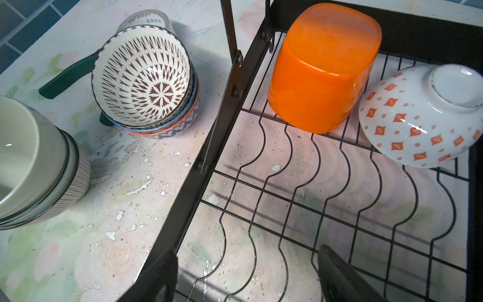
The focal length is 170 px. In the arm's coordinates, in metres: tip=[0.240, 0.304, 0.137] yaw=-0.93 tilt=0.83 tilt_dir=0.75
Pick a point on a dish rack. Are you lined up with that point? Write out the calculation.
Dish rack: pixel (275, 225)
Going straight down, the gripper lands at: (255, 239)
Gap right in the image ≈ 0.025 m
Gap up in the image ≈ 0.015 m
Image right, in the arm's axes = (cos(yaw), sin(yaw)) = (cos(-0.93), sin(-0.93)) = (0.598, -0.802)
Image up, in the arm's axes = (-sin(yaw), cos(yaw)) = (0.802, 0.598)
Move = gap right × image right + gap up × image up = 0.025 × (0.598, -0.802) + 0.015 × (0.802, 0.598) = (0.027, -0.011) m
Goal = tip + move = (0.240, 0.304) + (0.027, -0.011) = (0.267, 0.293) m
Distance to move = √(0.027² + (-0.011)²) = 0.029 m
Lined up (within 0.02 m)? 0.029 ≥ 0.02, so no
